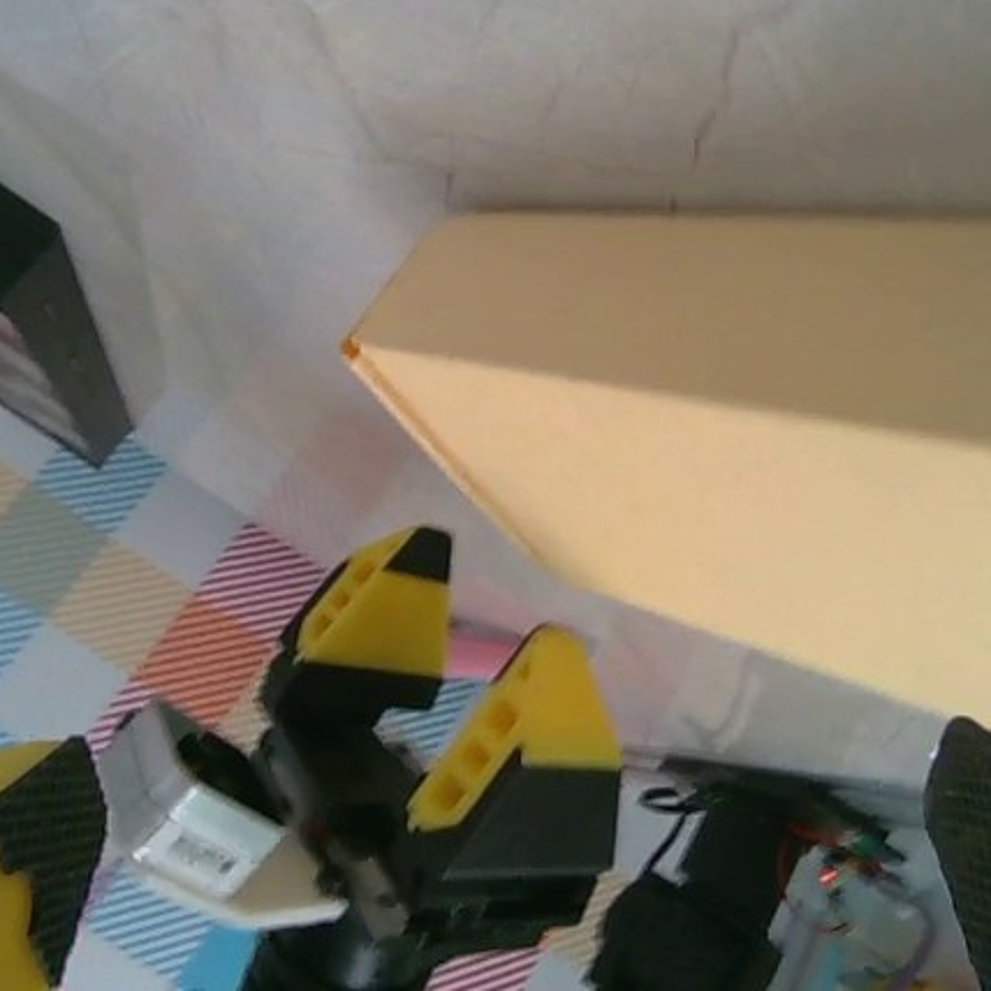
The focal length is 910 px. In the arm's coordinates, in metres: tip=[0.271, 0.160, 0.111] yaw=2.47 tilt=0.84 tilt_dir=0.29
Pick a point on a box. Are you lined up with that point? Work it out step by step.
Box: at (925, 459)
Spot straight below the gripper: (892, 137)
Gap right in the image ≈ 0.024 m
Gap up in the image ≈ -0.008 m
Image right, in the arm's axes = (cos(yaw), sin(yaw)) = (cos(2.47), sin(2.47)) = (-0.783, 0.622)
Image up, in the arm's axes = (-sin(yaw), cos(yaw)) = (-0.622, -0.783)
Move = gap right * image right + gap up * image up = 0.024 * (-0.783, 0.622) + (-0.008) * (-0.622, -0.783) = (-0.014, 0.021) m
Goal = tip + move = (0.271, 0.160) + (-0.014, 0.021) = (0.257, 0.181) m
Distance to move = sqrt((-0.014)^2 + 0.021^2) = 0.025 m
Lined up (within 0.02 m)? 0.025 >= 0.02, so no
